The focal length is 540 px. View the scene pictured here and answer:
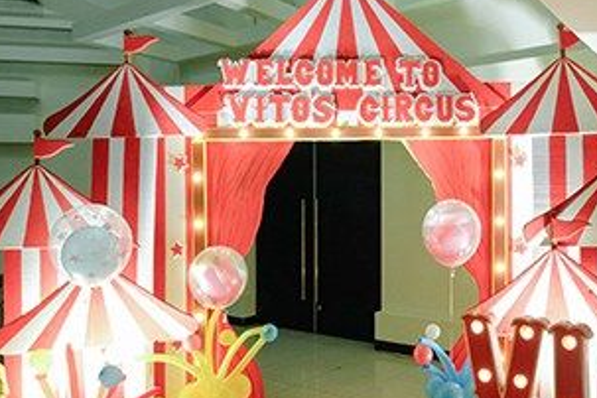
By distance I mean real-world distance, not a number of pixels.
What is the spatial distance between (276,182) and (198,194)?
8.29ft

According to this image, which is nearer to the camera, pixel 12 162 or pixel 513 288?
pixel 513 288

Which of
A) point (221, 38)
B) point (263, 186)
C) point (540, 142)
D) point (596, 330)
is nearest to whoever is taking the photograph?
point (596, 330)

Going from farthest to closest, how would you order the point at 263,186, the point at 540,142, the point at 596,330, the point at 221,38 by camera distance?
the point at 221,38
the point at 263,186
the point at 540,142
the point at 596,330

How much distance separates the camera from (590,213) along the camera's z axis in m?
2.69

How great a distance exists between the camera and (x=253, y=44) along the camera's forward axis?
5.84 m

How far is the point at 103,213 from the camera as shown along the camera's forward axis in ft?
11.4

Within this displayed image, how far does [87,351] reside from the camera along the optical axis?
355cm

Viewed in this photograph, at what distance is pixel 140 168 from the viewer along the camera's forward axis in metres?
3.94

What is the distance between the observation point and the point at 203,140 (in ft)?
13.0

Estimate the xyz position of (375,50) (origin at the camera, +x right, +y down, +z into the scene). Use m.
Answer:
(0.54, -1.01, 3.62)

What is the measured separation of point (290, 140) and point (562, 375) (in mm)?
2267

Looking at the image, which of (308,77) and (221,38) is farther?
(221,38)

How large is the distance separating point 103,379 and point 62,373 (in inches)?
26.0

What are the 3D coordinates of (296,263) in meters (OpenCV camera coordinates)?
(0.02, 0.75, 6.37)

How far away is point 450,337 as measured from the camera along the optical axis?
16.1 ft

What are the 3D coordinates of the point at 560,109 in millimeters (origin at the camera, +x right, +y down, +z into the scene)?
(1547, -528, 2955)

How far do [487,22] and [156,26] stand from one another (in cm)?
301

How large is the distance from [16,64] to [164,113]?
3.63 metres

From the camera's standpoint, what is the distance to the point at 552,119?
2946mm

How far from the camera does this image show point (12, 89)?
6.40 metres

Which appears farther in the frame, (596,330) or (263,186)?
(263,186)

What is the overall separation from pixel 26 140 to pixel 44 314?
146 inches
